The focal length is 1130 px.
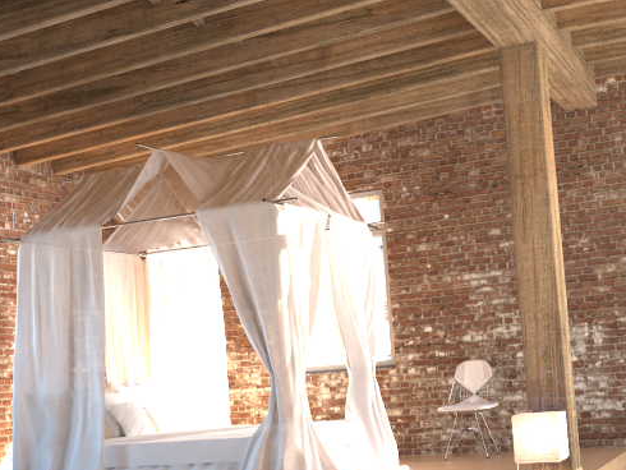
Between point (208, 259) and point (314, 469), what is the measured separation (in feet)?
9.53

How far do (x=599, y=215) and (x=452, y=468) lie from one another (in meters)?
2.80

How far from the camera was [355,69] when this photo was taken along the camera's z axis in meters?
9.55

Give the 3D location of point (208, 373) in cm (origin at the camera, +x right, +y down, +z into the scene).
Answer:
(-92, 124, 998)

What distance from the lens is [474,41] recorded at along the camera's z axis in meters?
9.16

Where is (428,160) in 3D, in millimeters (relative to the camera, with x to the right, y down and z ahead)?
(1132, -726, 11146)

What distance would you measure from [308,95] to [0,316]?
3.49 meters

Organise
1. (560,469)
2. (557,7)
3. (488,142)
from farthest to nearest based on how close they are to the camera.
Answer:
1. (488,142)
2. (557,7)
3. (560,469)

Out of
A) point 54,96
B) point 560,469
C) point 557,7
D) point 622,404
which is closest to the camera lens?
point 560,469

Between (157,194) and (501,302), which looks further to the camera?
(501,302)

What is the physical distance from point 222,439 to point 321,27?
3.09 m

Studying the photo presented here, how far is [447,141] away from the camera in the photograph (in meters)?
11.1

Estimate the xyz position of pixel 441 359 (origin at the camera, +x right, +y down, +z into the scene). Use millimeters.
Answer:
(1257, 1215, 10916)

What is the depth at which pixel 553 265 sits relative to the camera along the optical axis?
7.93m

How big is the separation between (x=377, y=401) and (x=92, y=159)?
4036mm

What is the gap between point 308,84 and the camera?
971 cm

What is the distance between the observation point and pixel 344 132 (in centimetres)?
1147

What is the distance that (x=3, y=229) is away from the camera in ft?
34.7

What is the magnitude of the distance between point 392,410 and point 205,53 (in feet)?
13.8

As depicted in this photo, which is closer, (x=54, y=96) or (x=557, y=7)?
(x=557, y=7)

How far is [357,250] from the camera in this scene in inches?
357

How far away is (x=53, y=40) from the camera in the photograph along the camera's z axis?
7.92m

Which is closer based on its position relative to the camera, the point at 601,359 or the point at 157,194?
the point at 157,194
